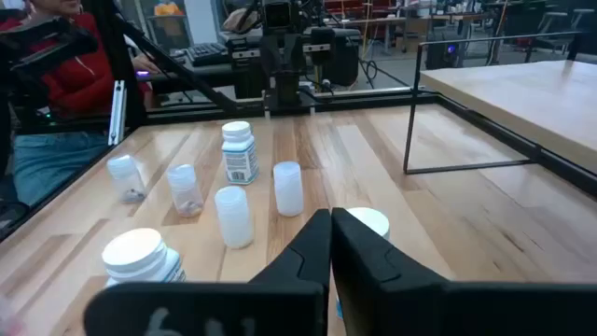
> how much to nudge the hand left or right for the white-capped bottle at [239, 155]
I need it in centimeters. Leave out the unit. Positive means left.
9.9
> Along the approach axis only, how far from the fingertips to the white-capped bottle at [239, 155]? I need it in centimeters. Leave out the unit.
30.8
> What's the camera depth reading for the small translucent bottle at [187, 197]? I need it in centimeters. Leave out the unit.
37.0
> Operator check: the small translucent bottle at [187, 197] left or right of TCP?
left
